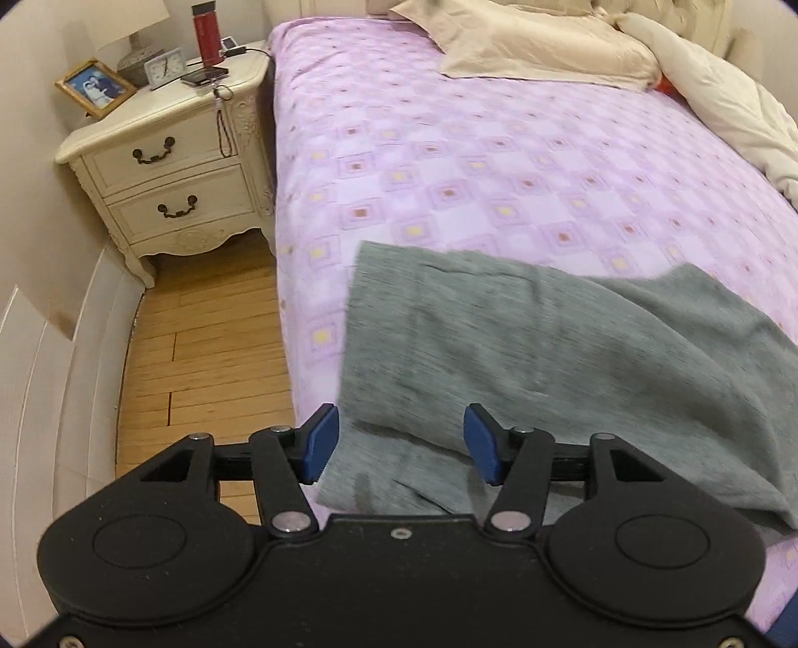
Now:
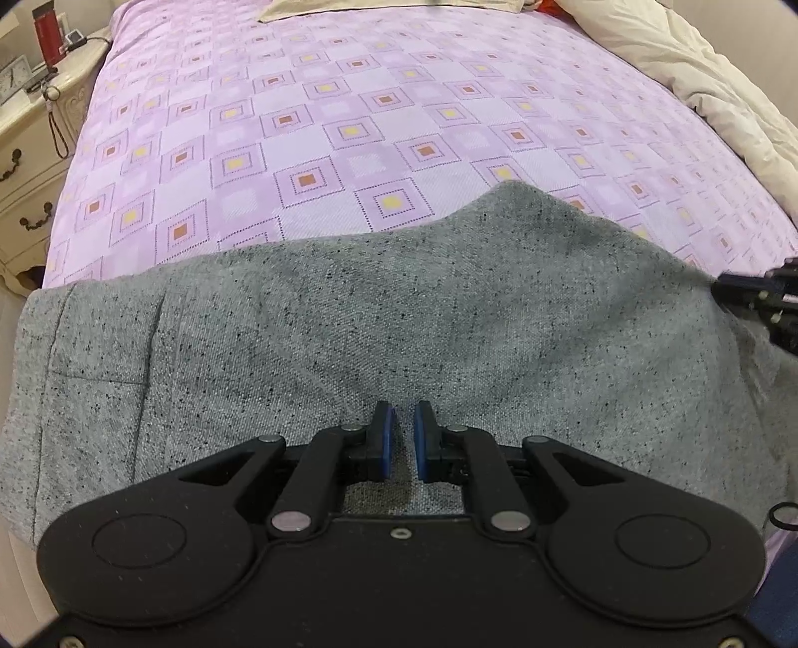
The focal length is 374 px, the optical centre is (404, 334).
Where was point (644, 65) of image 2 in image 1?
[743, 150]
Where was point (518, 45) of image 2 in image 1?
[656, 134]
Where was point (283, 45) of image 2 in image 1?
[485, 107]
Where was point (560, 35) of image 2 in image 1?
[679, 119]
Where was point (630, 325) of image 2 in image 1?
[747, 355]
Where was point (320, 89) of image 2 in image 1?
[538, 159]
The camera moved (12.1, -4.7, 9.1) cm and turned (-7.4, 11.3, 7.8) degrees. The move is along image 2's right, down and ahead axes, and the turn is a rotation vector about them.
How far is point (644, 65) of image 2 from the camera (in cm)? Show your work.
In image 1: (743, 150)
Lens distortion: too large to triangulate
Estimated depth ≈ 49.6 cm
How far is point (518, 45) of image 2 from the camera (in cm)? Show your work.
In image 1: (656, 134)
Lens distortion: too large to triangulate
Estimated depth ≈ 38.4 cm
